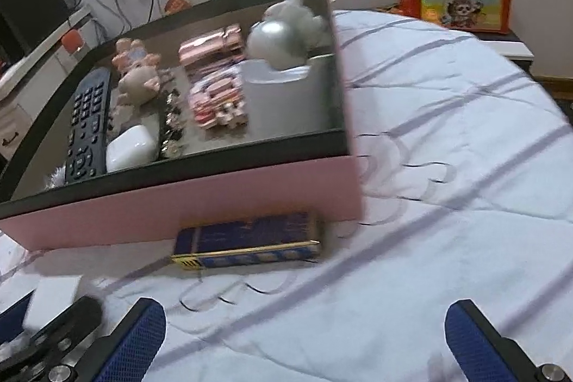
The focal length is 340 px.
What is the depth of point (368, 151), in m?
0.195
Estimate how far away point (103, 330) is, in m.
0.164
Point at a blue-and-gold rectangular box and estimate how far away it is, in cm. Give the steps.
Position in the image: (292, 236)
Edge pixels: (244, 220), (248, 264)
Apparent size = √((248 − 244)² + (264 − 220)²) = 44 px
Real size ≈ 2.2 cm
Distance = focal length × real size / apparent size = 340 × 2.2 / 44 = 17.0 cm
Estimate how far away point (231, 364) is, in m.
0.141
